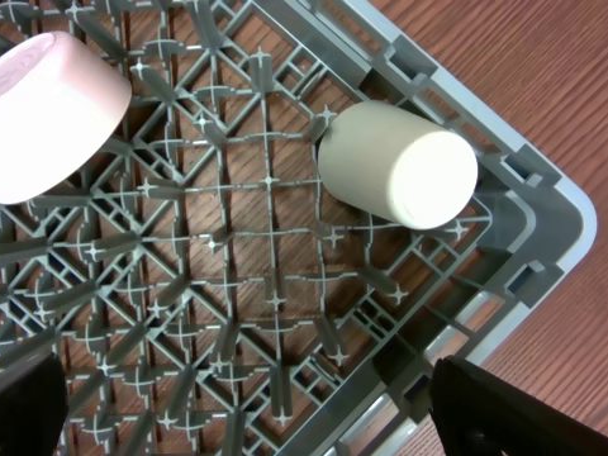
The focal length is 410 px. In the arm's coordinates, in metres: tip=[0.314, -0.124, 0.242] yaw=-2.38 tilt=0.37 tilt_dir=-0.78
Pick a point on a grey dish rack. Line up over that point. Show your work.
Grey dish rack: at (72, 257)
Going straight down, the gripper lands at: (253, 250)
Gap right in the picture: about -0.151 m
Gap up in the picture: about -0.008 m
Picture right, in the arm's axes = (cos(yaw), sin(yaw)) = (cos(-2.38), sin(-2.38)) = (-0.724, -0.690)
Picture up, in the arm's axes = (-sin(yaw), cos(yaw)) = (0.690, -0.724)
Move = gap right * picture right + gap up * picture up = -0.151 * (-0.724, -0.690) + (-0.008) * (0.690, -0.724) = (0.104, 0.110) m
Target = tip + move = (0.314, -0.124) + (0.104, 0.110) = (0.418, -0.014) m
Length of the move = sqrt(0.104^2 + 0.110^2) = 0.151 m
Lined up to begin with (within 0.02 m)? 0.151 >= 0.02, so no
